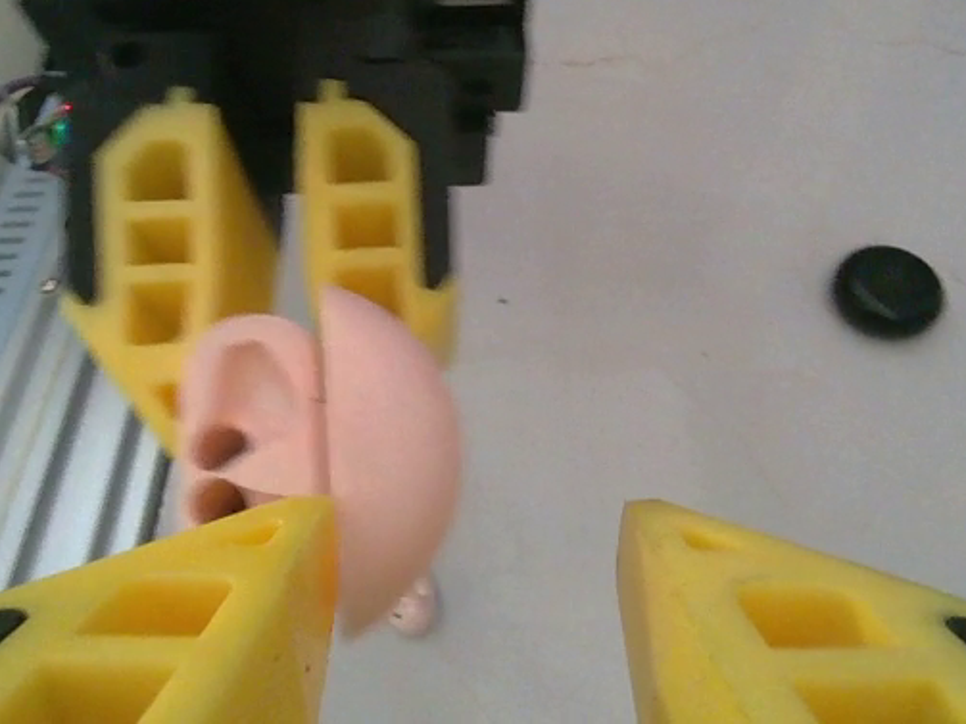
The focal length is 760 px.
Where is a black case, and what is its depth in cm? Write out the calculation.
Location: (888, 290)
Endpoints: (887, 246), (887, 338)
Span in the image = 338 - 246 = 92 px
Actual span ≈ 4.6 cm
Depth = focal length × actual span / span in the image = 760 × 4.6 / 92 = 38.0 cm
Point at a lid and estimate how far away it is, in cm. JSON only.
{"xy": [392, 456], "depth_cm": 9.4}
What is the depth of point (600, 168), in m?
0.424
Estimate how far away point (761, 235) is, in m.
0.393
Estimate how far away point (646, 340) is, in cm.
35.6
